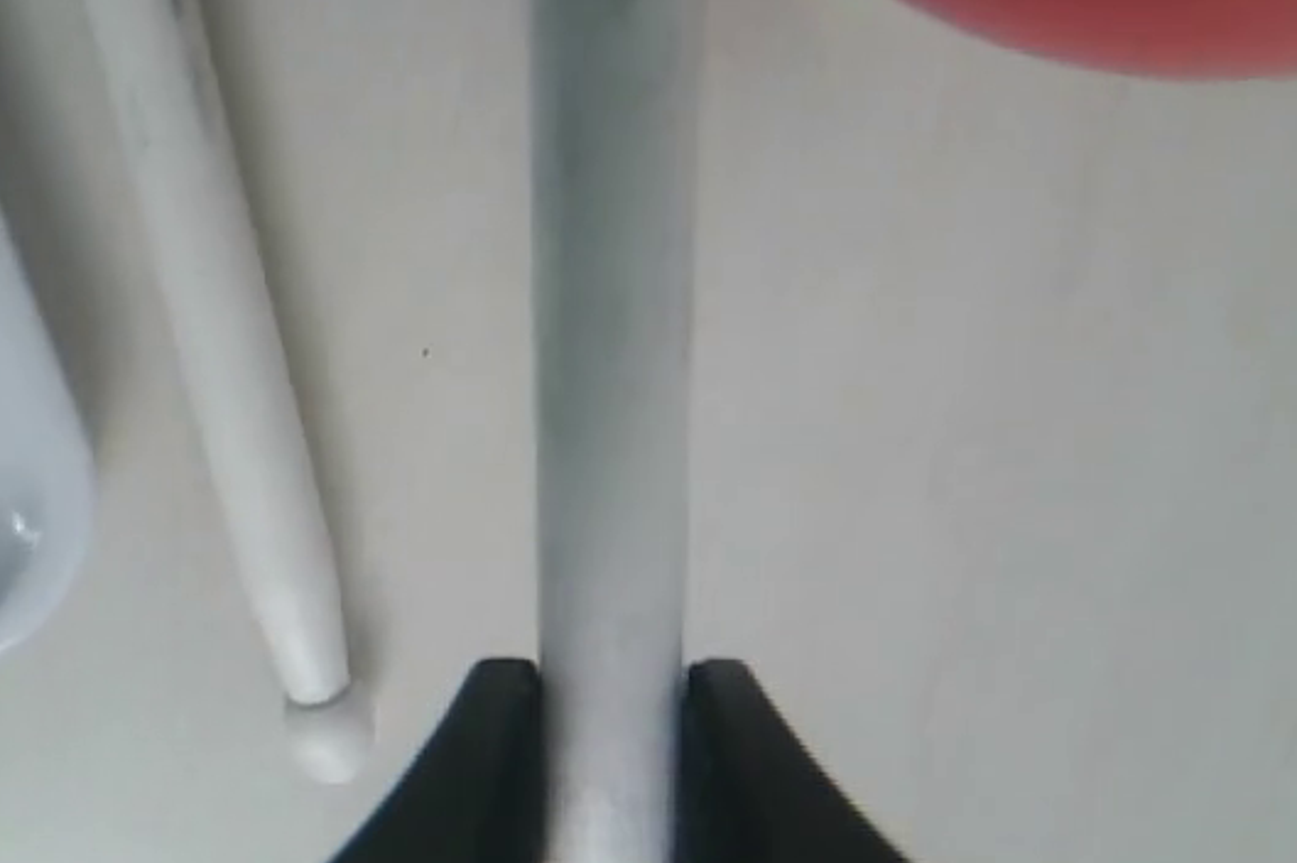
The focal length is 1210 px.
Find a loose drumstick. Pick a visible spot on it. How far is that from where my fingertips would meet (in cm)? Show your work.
Where the fingertips would meet: pixel (616, 760), depth ≈ 12.0 cm
Loose drumstick: pixel (214, 317), depth ≈ 17.7 cm
Ahead = object depth - fingertip depth = 17.7 - 12.0 = 5.7 cm
Right of the fingertips ≈ -5.8 cm
Down from the fingertips ≈ -4.9 cm
Distance = √(ahead² + right² + down²) = √(5.7² + (-5.8)² + (-4.9)²) = 9.5 cm
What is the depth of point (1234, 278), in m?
0.227
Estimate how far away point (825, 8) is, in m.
0.187
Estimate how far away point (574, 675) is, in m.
0.112
